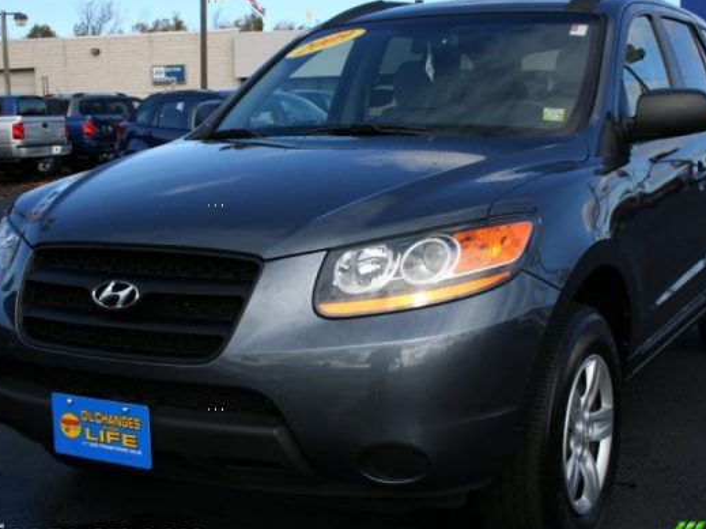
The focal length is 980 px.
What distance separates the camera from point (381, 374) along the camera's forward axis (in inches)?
95.8

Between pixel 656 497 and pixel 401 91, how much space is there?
181 centimetres

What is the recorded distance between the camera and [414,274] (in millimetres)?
2546

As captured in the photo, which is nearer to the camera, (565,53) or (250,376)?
(250,376)

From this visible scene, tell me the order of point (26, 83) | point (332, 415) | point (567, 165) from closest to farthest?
point (332, 415), point (567, 165), point (26, 83)

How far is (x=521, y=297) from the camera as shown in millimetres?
2598

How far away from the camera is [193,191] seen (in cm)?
302

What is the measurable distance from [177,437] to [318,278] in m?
0.57

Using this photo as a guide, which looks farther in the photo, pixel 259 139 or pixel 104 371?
pixel 259 139

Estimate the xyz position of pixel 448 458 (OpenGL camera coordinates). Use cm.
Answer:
(24, -50, -249)

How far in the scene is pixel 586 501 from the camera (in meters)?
3.08

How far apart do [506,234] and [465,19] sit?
1.66 meters

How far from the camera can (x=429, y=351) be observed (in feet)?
7.99

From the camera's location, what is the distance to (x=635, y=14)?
4077 millimetres

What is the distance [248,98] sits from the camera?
4.38 meters

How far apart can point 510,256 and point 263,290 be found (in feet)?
2.20

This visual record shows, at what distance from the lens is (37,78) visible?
1941 inches

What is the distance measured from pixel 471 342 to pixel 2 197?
1435 cm

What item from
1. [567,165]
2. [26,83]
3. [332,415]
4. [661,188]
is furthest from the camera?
[26,83]

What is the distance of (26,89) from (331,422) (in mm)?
51091

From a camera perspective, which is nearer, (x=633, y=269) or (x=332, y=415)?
(x=332, y=415)

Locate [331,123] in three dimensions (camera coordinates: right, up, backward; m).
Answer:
(-0.09, 0.56, -3.88)

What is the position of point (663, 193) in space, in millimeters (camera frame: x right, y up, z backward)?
(1181, 269, -3705)
